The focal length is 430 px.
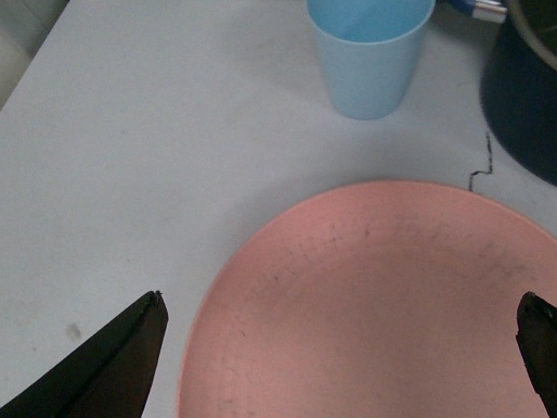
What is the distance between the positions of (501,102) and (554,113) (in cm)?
4.6

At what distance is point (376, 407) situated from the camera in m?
0.225

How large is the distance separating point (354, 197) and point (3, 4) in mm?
346

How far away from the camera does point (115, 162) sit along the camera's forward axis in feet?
1.112

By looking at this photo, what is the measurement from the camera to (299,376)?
0.238 m

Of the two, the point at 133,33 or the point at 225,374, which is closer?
the point at 225,374

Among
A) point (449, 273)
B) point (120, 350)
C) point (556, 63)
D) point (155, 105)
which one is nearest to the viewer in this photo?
point (120, 350)

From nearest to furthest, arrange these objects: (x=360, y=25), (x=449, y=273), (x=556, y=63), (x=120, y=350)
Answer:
1. (x=120, y=350)
2. (x=556, y=63)
3. (x=449, y=273)
4. (x=360, y=25)

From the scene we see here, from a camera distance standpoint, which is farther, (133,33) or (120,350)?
(133,33)

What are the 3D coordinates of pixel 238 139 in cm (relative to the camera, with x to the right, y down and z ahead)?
(-3.0, -5.3, 32.9)

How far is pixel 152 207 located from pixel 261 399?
0.504 ft

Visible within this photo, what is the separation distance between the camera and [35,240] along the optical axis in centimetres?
31.7

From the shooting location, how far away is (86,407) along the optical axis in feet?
0.234

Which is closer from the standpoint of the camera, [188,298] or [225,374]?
[225,374]

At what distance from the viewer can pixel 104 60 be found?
39.5 cm

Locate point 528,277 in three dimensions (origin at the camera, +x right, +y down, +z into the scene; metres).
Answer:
(0.137, 0.038, 0.233)

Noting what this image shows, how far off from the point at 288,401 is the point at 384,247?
103 mm

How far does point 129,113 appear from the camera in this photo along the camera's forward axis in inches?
14.18

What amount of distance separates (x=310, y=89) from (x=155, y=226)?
0.518ft

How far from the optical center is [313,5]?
0.268 metres

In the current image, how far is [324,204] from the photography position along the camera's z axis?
0.257 metres

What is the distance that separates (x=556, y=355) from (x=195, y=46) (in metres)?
0.370

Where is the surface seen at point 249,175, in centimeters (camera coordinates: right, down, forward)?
(-2.0, -2.4, 31.2)
